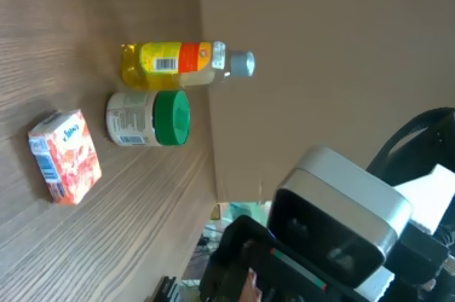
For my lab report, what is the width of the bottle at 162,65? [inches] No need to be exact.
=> Roughly 2 in.
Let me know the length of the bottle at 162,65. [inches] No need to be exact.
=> Roughly 7 in.
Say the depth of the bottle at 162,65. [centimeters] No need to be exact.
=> Roughly 48 cm.
